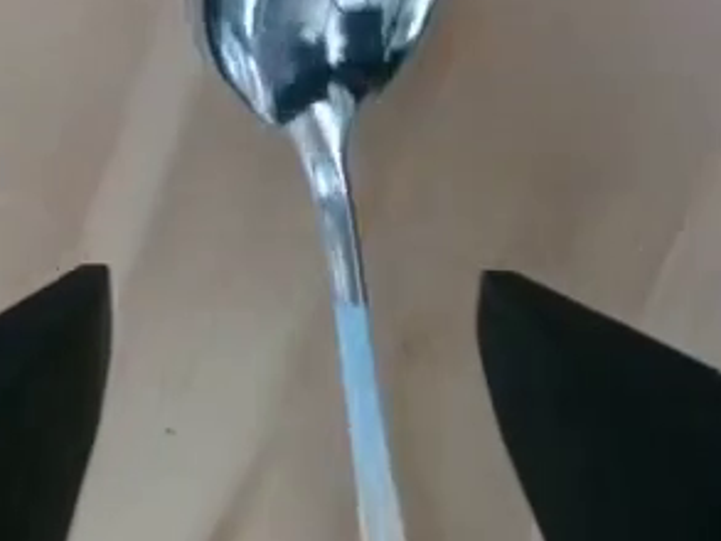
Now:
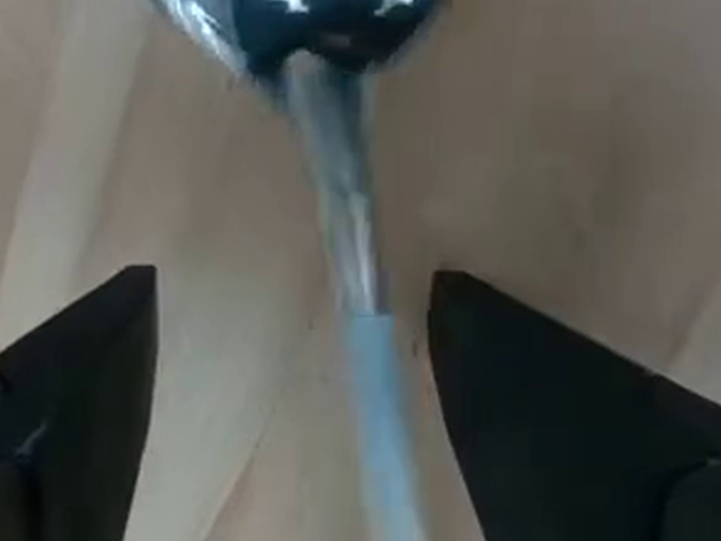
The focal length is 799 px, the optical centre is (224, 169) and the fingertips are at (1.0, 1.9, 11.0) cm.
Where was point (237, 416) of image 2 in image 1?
[249, 409]
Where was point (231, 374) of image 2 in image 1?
[246, 373]
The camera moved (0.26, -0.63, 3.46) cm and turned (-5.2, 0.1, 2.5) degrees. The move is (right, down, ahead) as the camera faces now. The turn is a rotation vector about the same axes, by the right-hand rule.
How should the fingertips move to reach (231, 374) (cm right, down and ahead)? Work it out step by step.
Match in image 1: (246, 373)
Lens distortion: small
Without the rotation = (246, 373) rotated by (5.2, -0.1, -2.5) degrees = (251, 296)
Shift in y = 296 - 374 = -78 px
Pixels from centre = 296 - 169 = 127 px
Depth = (focal length * move down - pixels from centre * move ahead) / shift = (799 * (-0.63) - 127 * 3.46) / (-78) = (-503.37 - 439.42) / (-78) = -942.79 / (-78) = 12.1 cm
Right of the camera = (x - centre x) * depth / focal length = (231 - 224) * 12.1 / 799 = 0.1 cm
Down from the camera = (y - centre y) * depth / focal length = (374 - 169) * 12.1 / 799 = 3.1 cm
From the fingertips = (right, down, depth) - fingertips = (0.1, 3.1, 12.1) - (1.0, 1.9, 11.0) = (-0.9, 1.2, 1.1) cm
Is that point where the fingertips would close? maybe
